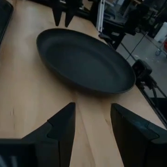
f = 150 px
What's the spacing between the jaw tips and the plate @ (x=85, y=60) in cm? A rough figure will do. About 30 cm.
